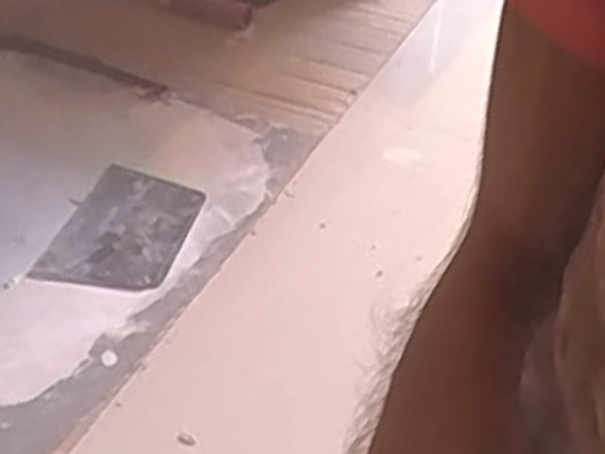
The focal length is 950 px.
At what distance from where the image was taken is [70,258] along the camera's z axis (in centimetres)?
73.2

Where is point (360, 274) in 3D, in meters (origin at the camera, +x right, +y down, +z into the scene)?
(0.046, 0.037, 0.753)

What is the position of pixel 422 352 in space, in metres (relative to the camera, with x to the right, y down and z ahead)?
(0.048, 0.050, 0.379)

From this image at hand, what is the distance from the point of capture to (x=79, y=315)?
689 millimetres

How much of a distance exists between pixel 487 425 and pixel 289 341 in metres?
0.350

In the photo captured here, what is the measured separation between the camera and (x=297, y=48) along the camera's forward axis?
38.82 inches

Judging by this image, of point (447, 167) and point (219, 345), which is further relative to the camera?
point (447, 167)

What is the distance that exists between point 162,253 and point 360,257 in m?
0.159

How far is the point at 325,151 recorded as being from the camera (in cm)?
85.4

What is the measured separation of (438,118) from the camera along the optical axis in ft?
2.928

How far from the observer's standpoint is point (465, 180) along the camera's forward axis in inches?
33.15

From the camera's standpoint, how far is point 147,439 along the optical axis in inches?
24.50

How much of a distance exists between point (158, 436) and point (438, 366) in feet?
1.014

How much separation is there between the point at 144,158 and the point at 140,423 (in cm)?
27.6

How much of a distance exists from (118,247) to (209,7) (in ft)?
1.213

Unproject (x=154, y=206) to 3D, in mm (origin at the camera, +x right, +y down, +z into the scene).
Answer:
(-122, -17, 780)

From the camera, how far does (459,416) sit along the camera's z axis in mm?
357

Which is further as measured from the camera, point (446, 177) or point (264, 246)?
point (446, 177)

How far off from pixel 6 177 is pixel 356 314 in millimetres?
331

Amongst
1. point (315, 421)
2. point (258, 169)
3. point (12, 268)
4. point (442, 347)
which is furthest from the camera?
point (258, 169)

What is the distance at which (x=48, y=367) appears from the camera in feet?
2.142

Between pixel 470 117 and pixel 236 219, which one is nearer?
pixel 236 219

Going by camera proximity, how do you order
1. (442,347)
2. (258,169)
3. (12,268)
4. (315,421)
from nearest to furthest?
(442,347), (315,421), (12,268), (258,169)
